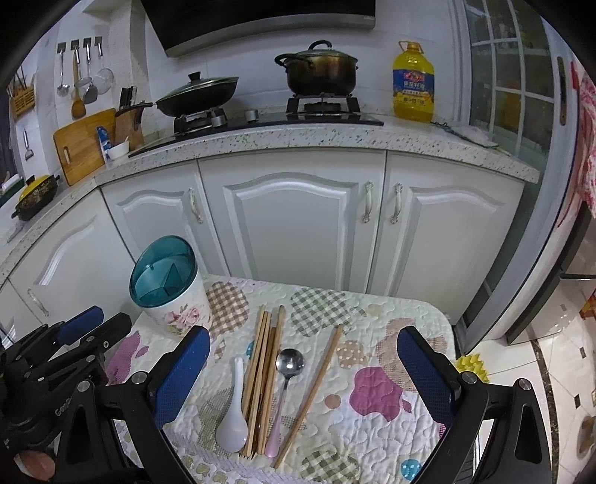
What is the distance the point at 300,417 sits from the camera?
0.248 metres

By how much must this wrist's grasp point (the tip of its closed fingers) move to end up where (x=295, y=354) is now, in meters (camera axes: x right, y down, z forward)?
(-0.008, 0.089, 0.173)

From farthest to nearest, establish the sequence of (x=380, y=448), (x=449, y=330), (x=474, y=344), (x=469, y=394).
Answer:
(x=474, y=344)
(x=449, y=330)
(x=380, y=448)
(x=469, y=394)

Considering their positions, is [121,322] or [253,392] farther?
[253,392]

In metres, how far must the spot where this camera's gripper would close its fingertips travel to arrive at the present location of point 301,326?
0.242

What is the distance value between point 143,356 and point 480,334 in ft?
3.403

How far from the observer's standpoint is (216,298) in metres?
0.414

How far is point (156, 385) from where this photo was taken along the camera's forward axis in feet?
0.205

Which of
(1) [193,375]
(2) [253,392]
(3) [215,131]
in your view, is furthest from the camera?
(3) [215,131]

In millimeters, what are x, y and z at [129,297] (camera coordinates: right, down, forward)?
(-698, 134, 739)

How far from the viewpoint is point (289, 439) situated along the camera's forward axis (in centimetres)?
22.5

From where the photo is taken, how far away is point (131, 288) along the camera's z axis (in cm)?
27.7

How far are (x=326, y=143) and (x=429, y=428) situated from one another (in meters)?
0.515

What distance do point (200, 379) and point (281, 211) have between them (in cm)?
41.9

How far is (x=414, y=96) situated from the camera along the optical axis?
59.7cm

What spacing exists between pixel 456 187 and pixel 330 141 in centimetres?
32.7

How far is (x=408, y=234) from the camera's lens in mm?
554

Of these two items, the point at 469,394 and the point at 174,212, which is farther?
the point at 174,212

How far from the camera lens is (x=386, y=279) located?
0.671m

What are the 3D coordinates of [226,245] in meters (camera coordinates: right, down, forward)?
(-0.218, -0.056, 0.654)

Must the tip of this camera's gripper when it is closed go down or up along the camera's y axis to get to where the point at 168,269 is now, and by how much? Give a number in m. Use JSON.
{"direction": "up", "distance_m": 0.027}

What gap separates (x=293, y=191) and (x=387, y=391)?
44.9 centimetres

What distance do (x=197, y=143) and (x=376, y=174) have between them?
40.9 centimetres

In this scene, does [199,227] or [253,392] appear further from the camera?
[199,227]

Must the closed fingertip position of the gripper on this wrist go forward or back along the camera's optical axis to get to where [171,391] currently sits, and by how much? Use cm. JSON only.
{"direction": "back", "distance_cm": 6.1}

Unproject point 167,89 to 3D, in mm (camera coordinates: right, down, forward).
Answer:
(-666, -878, 754)

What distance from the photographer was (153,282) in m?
0.329
